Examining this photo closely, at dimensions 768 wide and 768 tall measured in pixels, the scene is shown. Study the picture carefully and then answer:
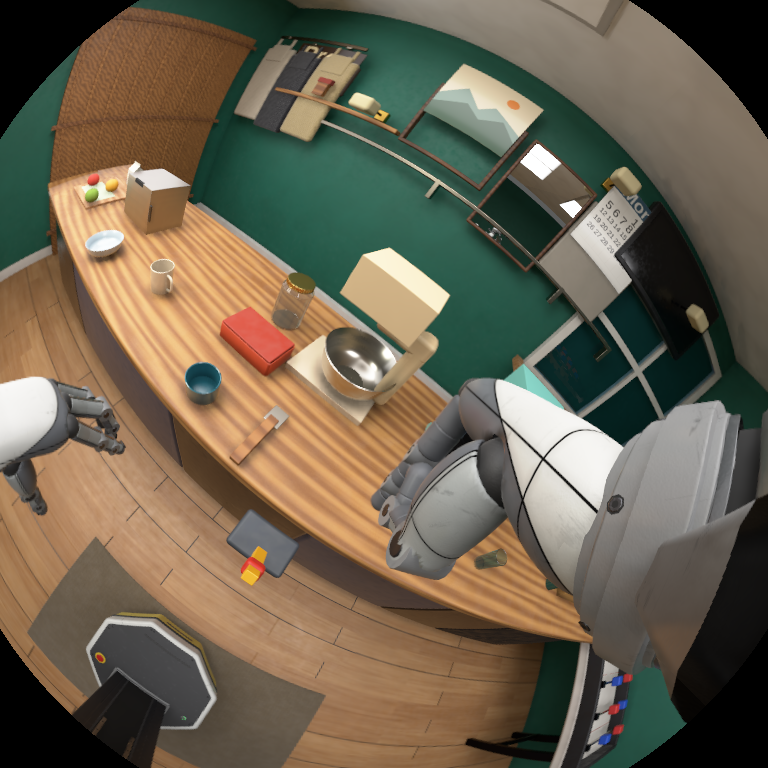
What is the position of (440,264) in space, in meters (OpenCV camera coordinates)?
(0.475, -1.005, 2.127)

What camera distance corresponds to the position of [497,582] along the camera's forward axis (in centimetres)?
73.2

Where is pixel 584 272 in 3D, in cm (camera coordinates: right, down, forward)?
(152.4, -84.8, 157.7)

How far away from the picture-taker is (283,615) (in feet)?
3.195

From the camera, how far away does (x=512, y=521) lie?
0.203 ft

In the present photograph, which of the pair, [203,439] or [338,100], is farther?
[338,100]

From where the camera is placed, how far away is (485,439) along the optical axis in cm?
9.2

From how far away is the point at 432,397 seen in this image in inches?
45.99

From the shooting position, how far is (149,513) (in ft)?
2.971

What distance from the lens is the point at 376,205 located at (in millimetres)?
2018

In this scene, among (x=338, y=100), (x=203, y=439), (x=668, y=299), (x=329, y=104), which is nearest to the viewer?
(x=203, y=439)

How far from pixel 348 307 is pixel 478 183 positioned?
168.5 cm

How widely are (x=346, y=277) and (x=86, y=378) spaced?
2.340 meters

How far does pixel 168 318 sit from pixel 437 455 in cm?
91.7

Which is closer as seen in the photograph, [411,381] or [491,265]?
[411,381]

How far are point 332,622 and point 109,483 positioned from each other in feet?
4.557

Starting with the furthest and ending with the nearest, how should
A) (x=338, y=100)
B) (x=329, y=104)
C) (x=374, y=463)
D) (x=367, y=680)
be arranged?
(x=338, y=100), (x=329, y=104), (x=367, y=680), (x=374, y=463)

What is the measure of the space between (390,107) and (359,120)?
0.299 meters

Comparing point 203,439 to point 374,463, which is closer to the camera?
point 203,439

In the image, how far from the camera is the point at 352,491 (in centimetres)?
70.4

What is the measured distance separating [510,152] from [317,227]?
1.835 metres

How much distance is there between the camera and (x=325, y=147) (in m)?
1.813

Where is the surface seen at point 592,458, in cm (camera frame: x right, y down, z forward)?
(4.9, 1.7, 4.9)
